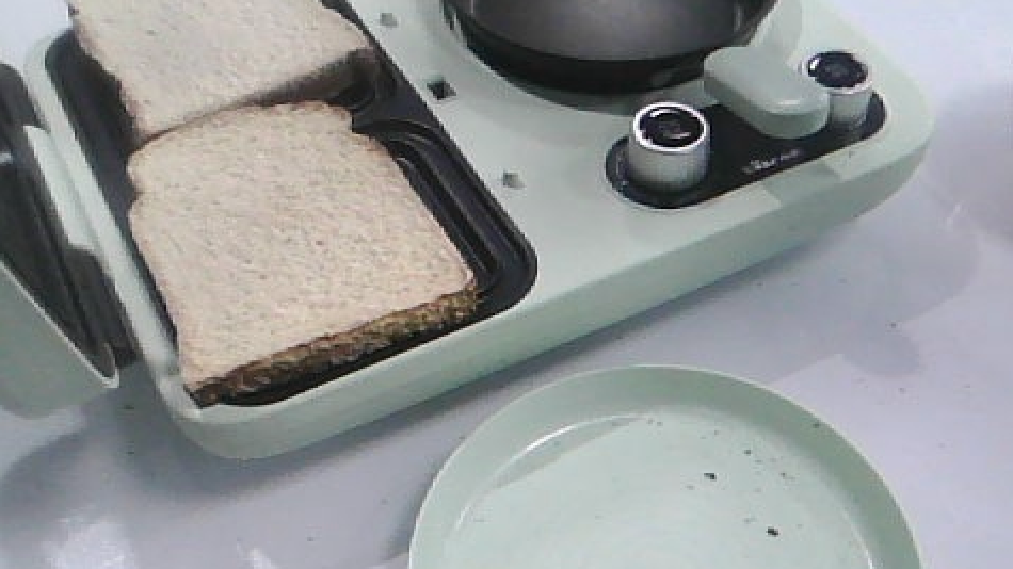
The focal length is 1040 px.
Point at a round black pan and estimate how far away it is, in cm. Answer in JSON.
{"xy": [561, 33], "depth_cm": 50.4}
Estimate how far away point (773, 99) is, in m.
0.406
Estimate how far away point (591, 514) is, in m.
0.407
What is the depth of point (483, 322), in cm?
39.2
